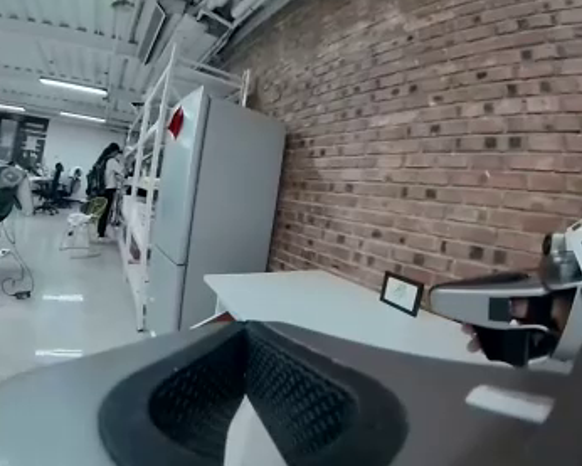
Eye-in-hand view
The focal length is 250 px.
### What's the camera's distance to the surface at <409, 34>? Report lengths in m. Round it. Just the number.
0.89

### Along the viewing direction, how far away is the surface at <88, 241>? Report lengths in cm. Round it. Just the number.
307

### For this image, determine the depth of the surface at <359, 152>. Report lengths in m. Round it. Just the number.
1.12

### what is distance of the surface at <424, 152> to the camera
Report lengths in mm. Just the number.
903

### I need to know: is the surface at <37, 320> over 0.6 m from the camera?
yes

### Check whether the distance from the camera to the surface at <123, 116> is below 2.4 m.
no

